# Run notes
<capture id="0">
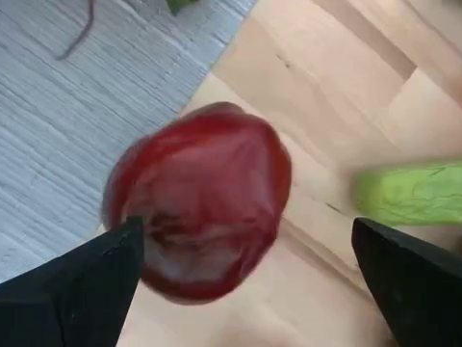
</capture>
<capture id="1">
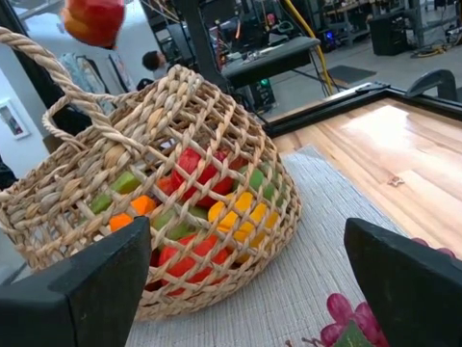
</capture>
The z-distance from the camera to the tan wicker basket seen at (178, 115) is 27.4cm.
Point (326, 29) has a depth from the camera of 560.0cm.
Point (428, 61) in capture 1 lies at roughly 379.7cm from the camera.
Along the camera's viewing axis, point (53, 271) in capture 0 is 6.6cm out.
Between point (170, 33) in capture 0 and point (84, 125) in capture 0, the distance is 7.3cm.
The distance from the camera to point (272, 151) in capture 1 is 34.6cm.
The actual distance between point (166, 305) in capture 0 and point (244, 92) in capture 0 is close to 13.7cm.
